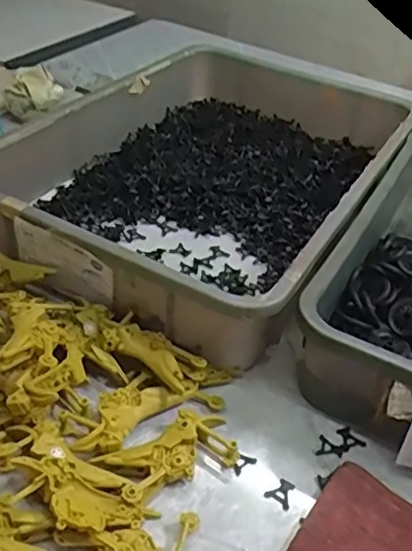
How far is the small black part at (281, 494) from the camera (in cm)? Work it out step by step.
Edge pixels: (264, 493), (288, 509)
Real size ≈ 2.2 cm
Size in pixels = √((288 - 264)² + (509 - 493)²) = 29 px
Focal length ≈ 620 px
Distance from the camera = focal length · real size / size in pixels = 620 · 2.2 / 29 = 47.0 cm
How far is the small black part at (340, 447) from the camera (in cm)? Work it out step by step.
Edge pixels: (314, 454), (361, 439)
Real size ≈ 4.1 cm
Size in pixels = √((361 - 314)² + (454 - 439)²) = 49 px
Distance from the camera = focal length · real size / size in pixels = 620 · 4.1 / 49 = 51.9 cm
